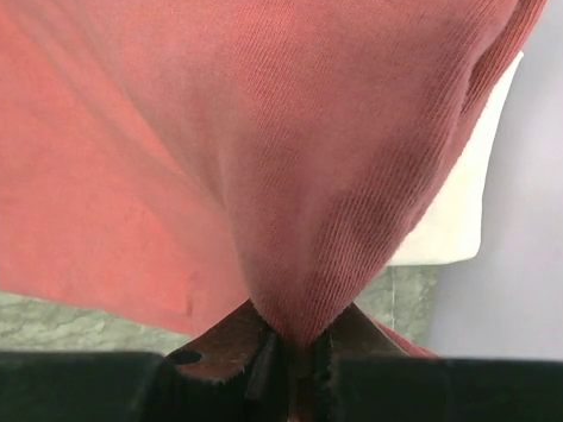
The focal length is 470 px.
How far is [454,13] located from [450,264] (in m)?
0.42

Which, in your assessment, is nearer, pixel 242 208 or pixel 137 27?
pixel 242 208

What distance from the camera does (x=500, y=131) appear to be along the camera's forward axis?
45.0 cm

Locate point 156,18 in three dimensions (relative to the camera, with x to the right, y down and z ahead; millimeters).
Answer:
(-35, -54, 134)

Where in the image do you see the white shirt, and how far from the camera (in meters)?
(457, 214), 0.424 meters

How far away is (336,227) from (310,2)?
1.97 inches

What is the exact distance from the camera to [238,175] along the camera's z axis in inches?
4.39

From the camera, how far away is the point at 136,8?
5.48 inches

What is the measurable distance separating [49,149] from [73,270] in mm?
62

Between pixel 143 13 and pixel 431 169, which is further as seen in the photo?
pixel 143 13

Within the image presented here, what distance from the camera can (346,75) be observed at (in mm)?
98

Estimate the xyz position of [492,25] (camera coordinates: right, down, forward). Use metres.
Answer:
(0.039, -0.034, 0.083)

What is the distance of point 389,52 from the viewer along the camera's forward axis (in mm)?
93

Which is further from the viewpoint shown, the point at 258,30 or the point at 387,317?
the point at 387,317

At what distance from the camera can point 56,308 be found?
325mm

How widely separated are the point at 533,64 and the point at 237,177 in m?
0.42

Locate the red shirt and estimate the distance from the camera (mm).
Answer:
(291, 143), 104 mm

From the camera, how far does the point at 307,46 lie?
10.3cm

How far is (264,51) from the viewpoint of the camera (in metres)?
0.11
